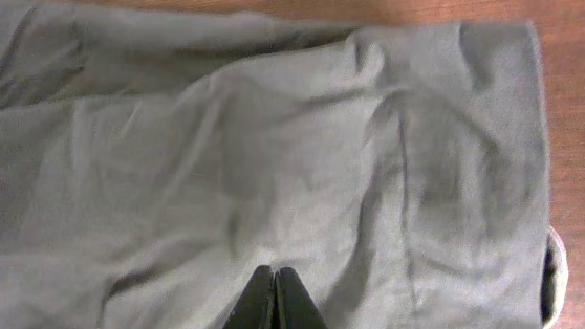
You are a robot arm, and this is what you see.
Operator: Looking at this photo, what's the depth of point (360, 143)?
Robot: Around 7 inches.
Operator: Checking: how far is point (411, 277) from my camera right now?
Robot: Around 7 inches.
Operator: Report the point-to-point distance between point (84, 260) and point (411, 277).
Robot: Around 7 inches.
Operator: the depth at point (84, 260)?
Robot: Around 8 inches.
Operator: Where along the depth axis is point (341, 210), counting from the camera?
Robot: Around 7 inches.
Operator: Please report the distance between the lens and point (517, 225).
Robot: Around 7 inches.
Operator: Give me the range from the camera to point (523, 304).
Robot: Around 7 inches.
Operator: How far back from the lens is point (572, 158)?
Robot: Around 7 inches.
